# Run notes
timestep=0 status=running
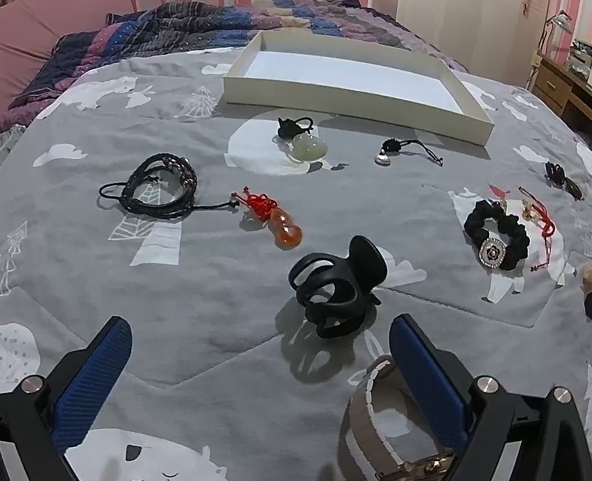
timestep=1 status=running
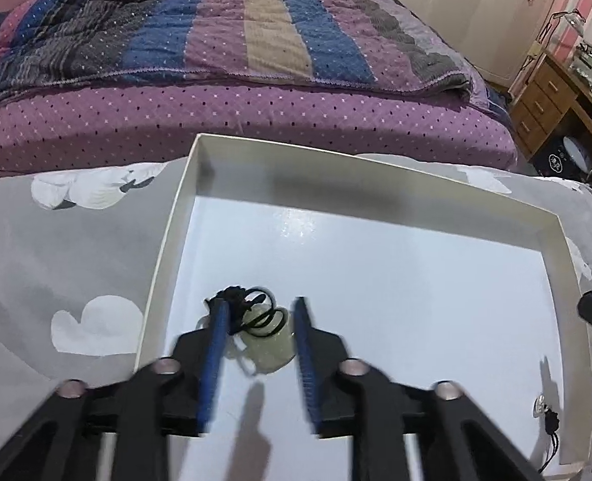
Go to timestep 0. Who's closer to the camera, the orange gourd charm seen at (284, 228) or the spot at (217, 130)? The orange gourd charm seen at (284, 228).
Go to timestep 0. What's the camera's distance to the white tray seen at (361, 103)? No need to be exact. About 0.32 m from the camera.
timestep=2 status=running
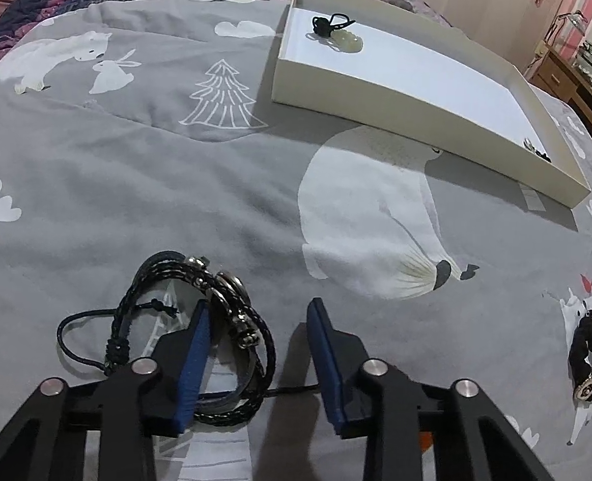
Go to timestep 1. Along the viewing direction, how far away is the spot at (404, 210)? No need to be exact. 0.22 m, roughly.
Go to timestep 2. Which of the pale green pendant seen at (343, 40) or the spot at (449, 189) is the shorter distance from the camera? Looks like the spot at (449, 189).
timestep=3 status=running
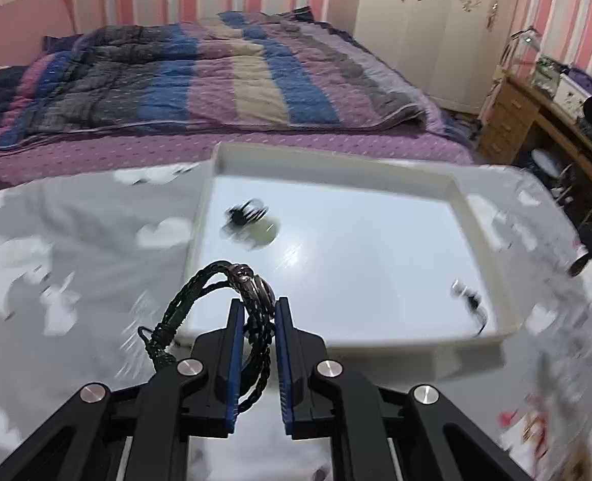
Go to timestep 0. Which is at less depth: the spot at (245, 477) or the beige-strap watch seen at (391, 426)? The nearer one is the spot at (245, 477).
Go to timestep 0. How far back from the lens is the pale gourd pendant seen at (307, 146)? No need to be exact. About 0.28 m from the camera.
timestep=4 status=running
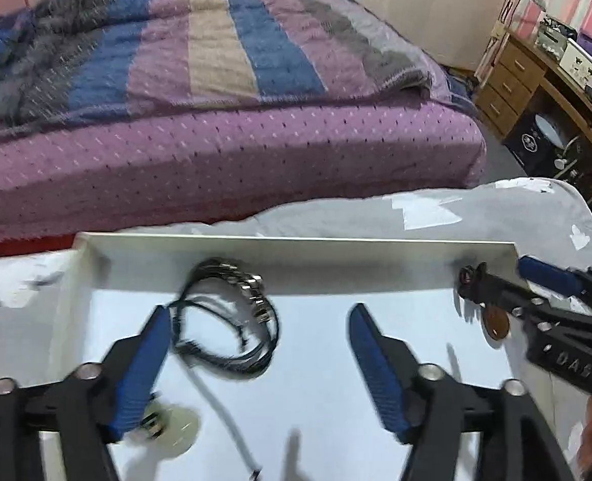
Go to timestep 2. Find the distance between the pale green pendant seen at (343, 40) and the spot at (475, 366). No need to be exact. I get 0.29 m.
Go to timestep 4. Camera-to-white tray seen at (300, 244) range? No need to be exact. Somewhere near 0.19 m.
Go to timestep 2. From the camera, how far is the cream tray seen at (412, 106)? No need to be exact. Its depth is about 0.19 m.
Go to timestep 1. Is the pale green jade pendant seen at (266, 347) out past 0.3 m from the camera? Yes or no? no
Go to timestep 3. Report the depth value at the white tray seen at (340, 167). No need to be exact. Roughly 0.39 m.
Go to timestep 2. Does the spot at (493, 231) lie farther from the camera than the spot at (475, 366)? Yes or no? yes
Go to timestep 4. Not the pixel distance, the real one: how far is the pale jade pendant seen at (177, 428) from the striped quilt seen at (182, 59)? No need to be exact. 0.86 m or so.
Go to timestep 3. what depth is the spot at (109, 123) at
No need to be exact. Roughly 0.82 m.
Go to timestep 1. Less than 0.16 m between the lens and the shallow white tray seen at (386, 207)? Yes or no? no
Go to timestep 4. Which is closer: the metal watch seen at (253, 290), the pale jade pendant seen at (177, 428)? Looks like the pale jade pendant.
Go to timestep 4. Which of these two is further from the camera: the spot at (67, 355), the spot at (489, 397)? The spot at (67, 355) is the farther one.
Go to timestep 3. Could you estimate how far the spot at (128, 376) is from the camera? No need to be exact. It's 0.21 m away.
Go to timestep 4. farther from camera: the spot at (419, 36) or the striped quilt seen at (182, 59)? I think the spot at (419, 36).
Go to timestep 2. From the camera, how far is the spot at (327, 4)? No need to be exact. Approximately 0.31 m.
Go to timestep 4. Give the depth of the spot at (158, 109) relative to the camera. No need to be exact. 0.64 m or so.
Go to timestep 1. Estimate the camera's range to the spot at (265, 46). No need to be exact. Close to 0.71 m.
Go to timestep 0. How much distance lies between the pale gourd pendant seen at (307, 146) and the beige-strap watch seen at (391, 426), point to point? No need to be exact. Estimated: 0.24 m.
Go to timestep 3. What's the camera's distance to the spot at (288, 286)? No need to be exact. About 0.29 m from the camera.
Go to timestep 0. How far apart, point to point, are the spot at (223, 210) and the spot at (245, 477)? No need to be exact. About 0.18 m apart.
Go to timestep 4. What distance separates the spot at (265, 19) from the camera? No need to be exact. I'd say 0.94 m.
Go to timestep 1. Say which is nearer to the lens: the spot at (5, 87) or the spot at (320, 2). The spot at (5, 87).
